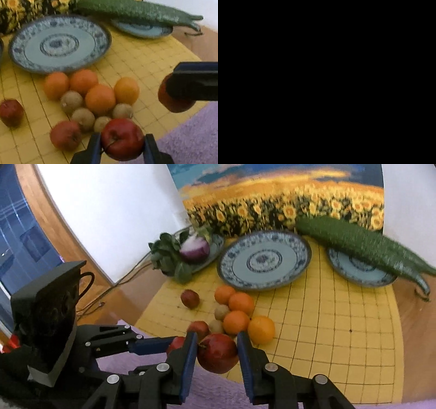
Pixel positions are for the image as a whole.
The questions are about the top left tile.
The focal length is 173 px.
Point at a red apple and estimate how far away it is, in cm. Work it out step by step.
Position in the image: (122, 139)
Endpoints: (101, 140), (144, 140)
Size in the image = 144 - 101 = 43 px
Real size ~ 2.9 cm
Depth = focal length * real size / size in the image = 173 * 2.9 / 43 = 11.7 cm
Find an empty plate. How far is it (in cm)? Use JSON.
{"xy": [60, 47], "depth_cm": 27.1}
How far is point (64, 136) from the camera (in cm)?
15.2
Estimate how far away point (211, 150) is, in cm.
18.5
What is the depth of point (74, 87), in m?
0.196
